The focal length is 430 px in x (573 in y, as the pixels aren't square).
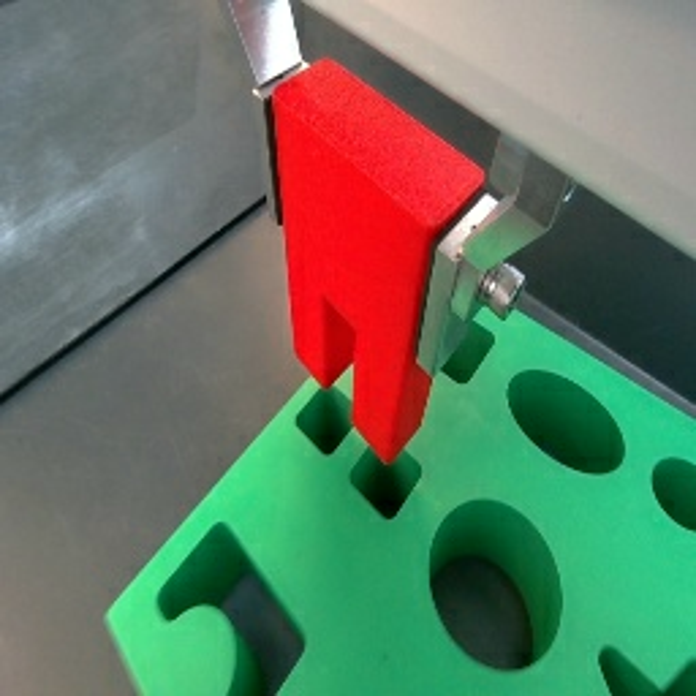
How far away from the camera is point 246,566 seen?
23.5 cm

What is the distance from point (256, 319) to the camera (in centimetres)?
33.6

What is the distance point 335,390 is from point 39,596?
7.66 inches

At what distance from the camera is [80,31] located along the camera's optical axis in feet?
1.198

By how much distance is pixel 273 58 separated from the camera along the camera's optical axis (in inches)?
5.18

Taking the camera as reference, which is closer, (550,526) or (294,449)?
(550,526)

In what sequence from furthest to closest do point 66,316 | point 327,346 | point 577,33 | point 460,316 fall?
point 66,316, point 327,346, point 460,316, point 577,33

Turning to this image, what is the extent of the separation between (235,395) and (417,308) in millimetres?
205

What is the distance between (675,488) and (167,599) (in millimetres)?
241

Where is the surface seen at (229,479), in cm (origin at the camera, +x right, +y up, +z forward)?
(-5.5, -4.9, 21.2)

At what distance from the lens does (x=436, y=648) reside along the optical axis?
0.539 feet

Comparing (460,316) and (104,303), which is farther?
(104,303)

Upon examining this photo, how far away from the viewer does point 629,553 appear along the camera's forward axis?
17.4 cm

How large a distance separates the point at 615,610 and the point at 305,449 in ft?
0.461

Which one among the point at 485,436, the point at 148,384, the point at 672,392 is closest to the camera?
the point at 485,436

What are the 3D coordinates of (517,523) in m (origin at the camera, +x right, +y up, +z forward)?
(0.081, -0.060, 0.192)

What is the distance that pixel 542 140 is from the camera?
0.233 ft

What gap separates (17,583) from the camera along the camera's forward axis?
0.816ft

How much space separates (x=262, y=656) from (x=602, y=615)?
0.156 m

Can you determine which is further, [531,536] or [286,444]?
[286,444]

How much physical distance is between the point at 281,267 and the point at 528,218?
288 mm

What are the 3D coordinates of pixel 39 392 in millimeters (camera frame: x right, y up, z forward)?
(-231, -26, 323)

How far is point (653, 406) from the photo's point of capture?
0.677ft
